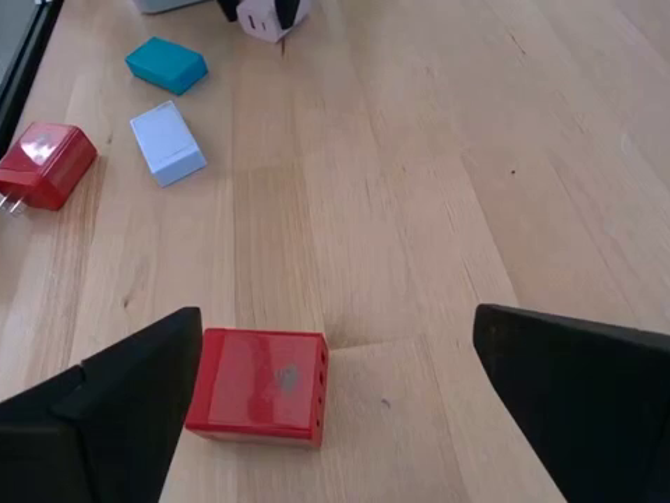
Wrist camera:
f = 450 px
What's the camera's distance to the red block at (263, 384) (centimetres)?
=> Approximately 18.9 centimetres.
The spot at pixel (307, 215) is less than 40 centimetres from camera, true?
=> yes
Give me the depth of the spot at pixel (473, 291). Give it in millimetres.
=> Looks like 231 millimetres.
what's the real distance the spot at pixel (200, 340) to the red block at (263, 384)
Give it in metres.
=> Roughly 0.088 metres.
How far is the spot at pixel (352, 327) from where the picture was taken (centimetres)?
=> About 22.8 centimetres from the camera.
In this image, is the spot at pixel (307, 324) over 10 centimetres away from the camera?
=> yes
